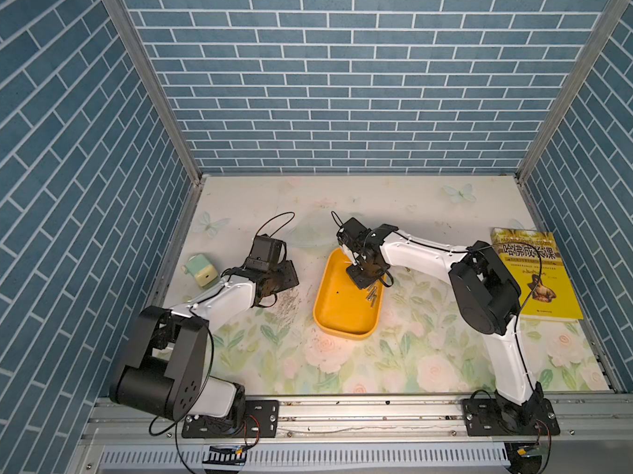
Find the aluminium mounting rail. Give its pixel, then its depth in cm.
(581, 416), 77.0 cm
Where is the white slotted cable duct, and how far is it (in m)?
(111, 457), 0.709 m
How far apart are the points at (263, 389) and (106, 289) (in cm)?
43.7
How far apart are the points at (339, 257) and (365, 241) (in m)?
0.239
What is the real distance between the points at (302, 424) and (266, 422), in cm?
7.8
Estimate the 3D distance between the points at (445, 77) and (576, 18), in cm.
33.6
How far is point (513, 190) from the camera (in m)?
1.213
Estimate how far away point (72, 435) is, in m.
0.703
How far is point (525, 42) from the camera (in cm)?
90.9
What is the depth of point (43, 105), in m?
0.649
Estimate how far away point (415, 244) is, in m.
0.653
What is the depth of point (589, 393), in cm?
80.9
